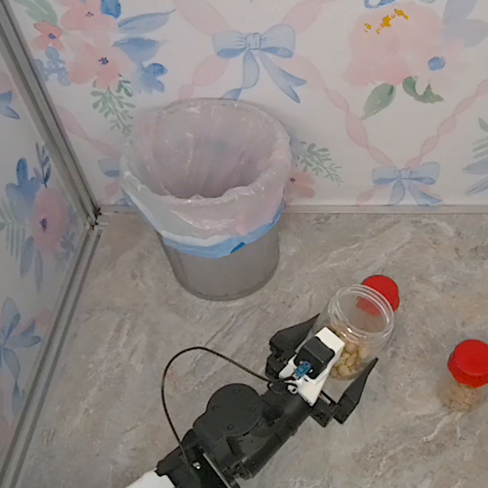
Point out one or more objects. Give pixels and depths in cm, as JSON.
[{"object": "pink trash bag liner", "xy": [210, 176], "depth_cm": 106.9}]
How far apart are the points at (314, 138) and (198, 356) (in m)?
0.480
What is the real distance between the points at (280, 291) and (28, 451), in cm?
49.9
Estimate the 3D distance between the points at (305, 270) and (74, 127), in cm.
52.7
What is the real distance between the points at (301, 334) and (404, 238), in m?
0.545
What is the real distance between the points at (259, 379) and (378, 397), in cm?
41.6
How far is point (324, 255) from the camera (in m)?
1.159
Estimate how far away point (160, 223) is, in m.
0.908
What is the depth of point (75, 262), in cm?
120.4
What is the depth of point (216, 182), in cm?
107.2
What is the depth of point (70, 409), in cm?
94.2
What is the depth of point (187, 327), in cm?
105.2
